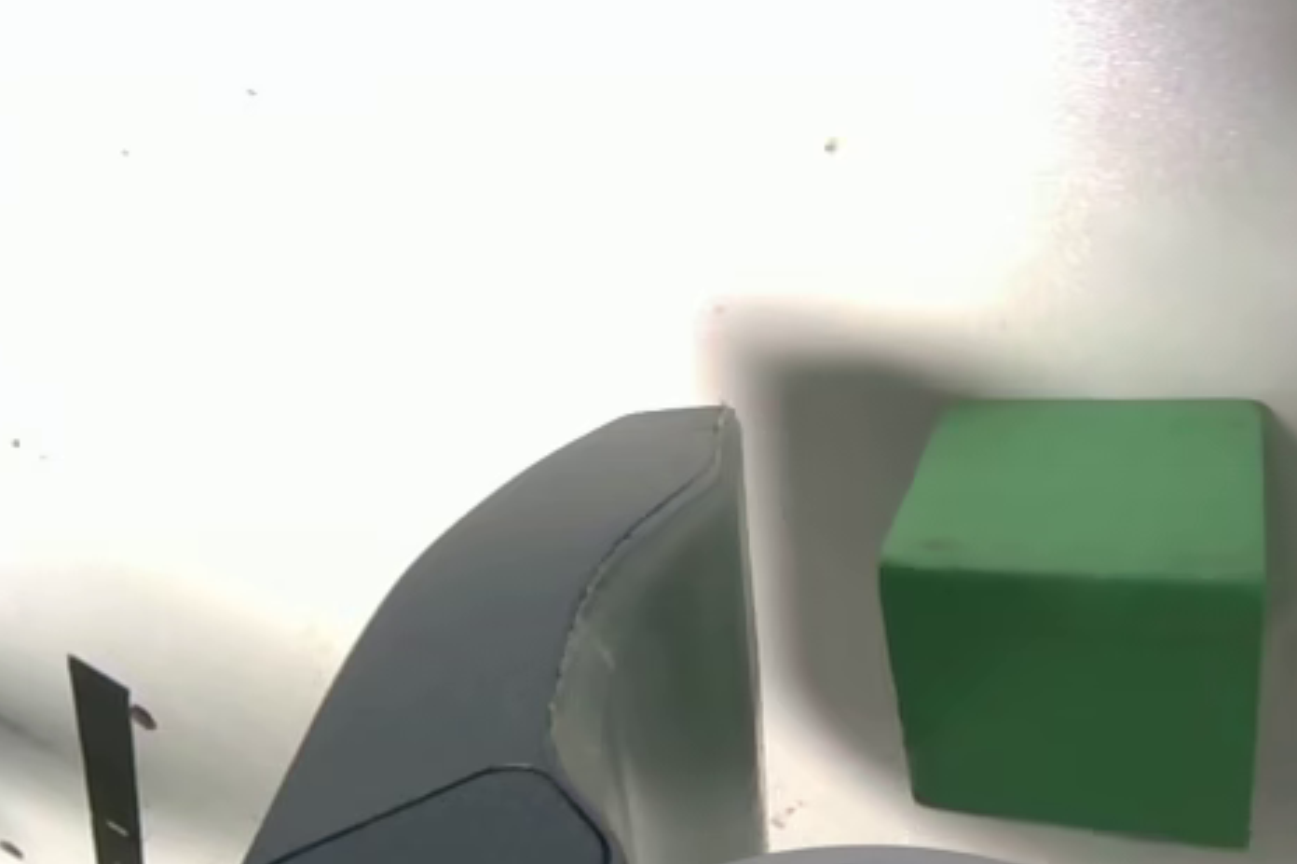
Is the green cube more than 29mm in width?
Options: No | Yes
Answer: Yes
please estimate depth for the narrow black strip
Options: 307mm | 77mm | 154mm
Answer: 307mm
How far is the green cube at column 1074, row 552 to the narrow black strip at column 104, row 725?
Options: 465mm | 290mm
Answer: 290mm
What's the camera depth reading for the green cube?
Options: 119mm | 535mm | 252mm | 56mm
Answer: 119mm
